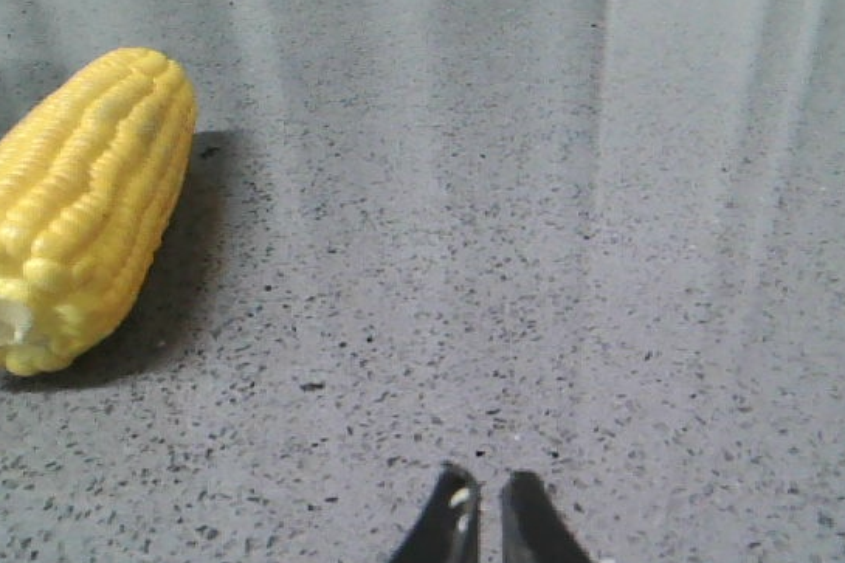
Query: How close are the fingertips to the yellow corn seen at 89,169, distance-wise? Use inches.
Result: 6.0in
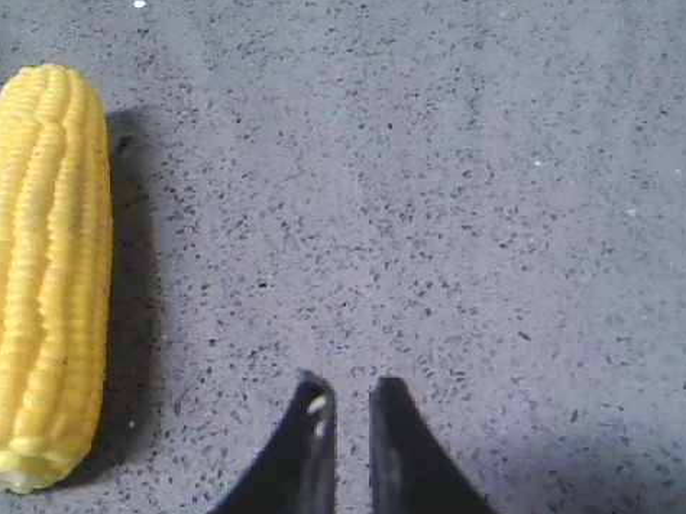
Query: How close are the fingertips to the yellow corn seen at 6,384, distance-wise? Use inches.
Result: 4.4in
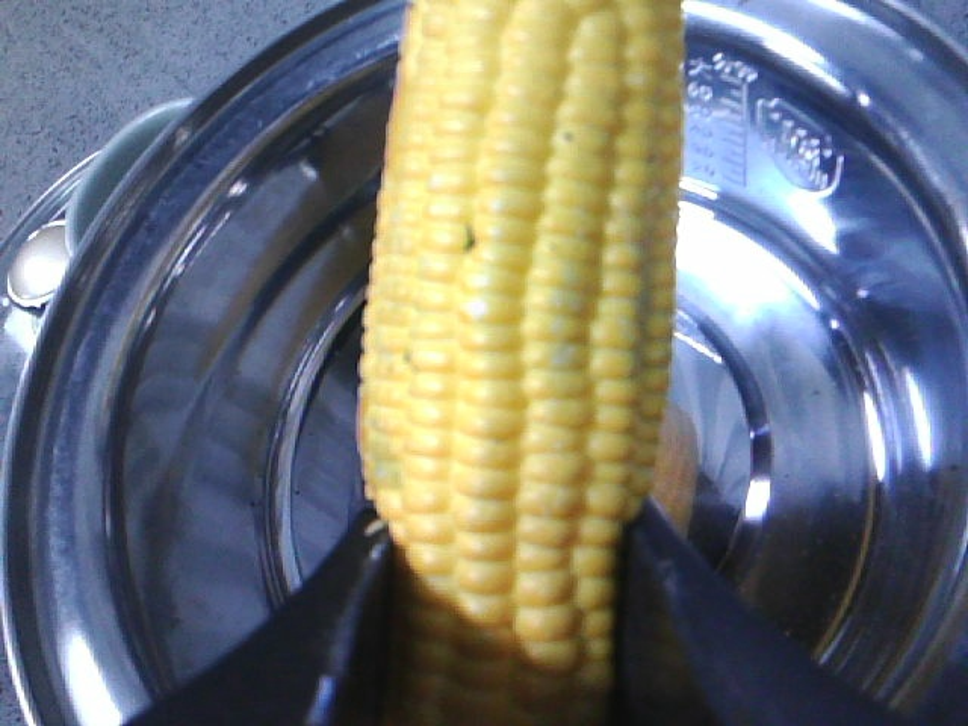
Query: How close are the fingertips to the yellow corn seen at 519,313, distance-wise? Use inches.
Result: 1.8in
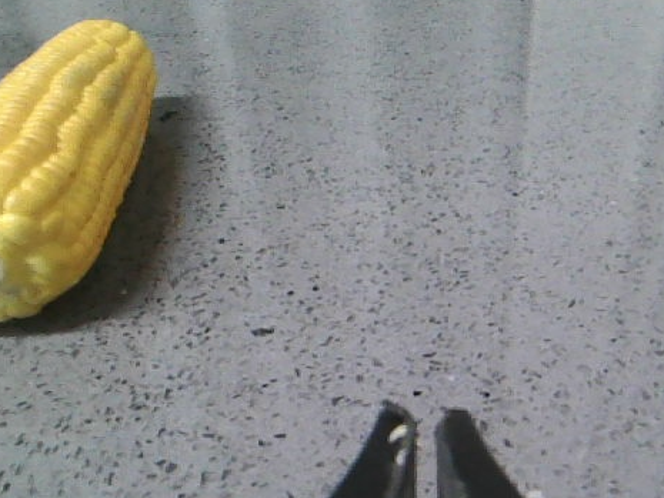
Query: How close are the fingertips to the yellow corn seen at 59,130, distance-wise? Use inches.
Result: 6.1in
